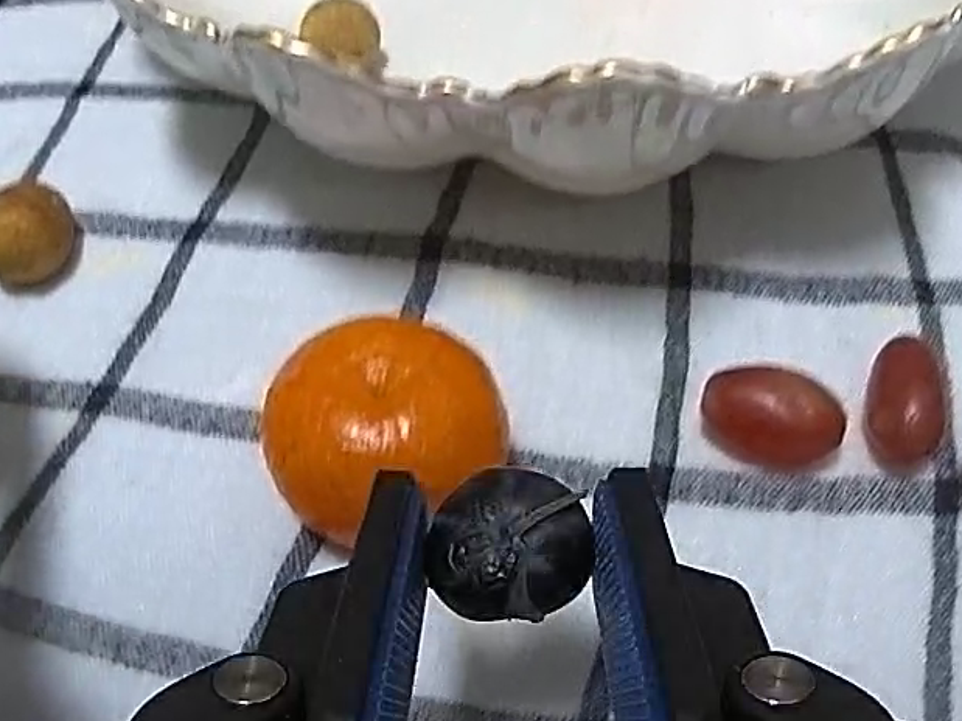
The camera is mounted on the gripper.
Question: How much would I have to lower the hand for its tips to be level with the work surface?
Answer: 5 cm

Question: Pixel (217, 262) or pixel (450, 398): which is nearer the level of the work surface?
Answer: pixel (217, 262)

